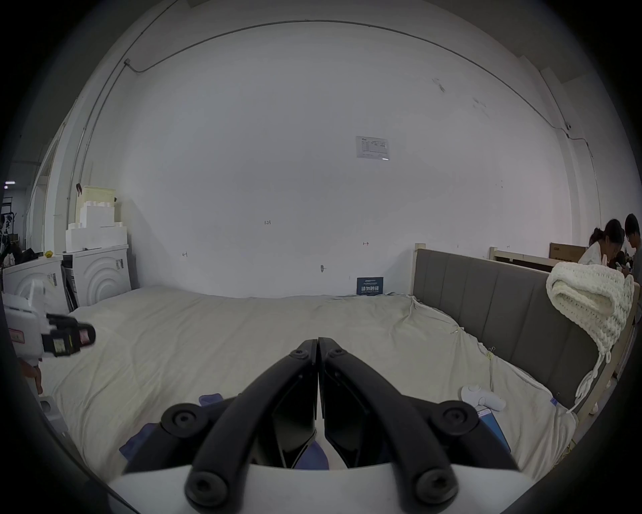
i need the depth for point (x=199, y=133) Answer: about 103.4 cm
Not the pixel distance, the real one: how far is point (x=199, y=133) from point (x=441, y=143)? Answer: about 183.5 cm
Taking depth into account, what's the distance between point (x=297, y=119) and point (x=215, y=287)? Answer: about 128.0 cm
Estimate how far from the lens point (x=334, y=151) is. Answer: about 109.6 cm
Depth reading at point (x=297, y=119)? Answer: about 105.6 cm
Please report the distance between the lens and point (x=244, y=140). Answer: about 106.3 cm
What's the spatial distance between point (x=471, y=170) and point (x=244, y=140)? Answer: about 174.3 cm
